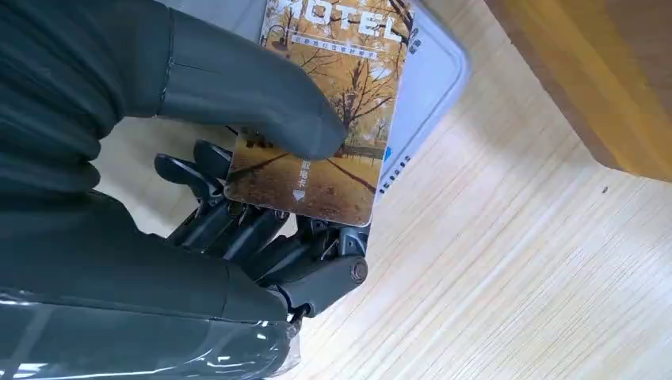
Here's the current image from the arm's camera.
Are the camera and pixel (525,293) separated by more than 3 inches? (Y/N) Y
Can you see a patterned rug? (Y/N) N
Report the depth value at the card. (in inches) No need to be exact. 5
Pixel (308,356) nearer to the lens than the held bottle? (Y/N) Held bottle not found
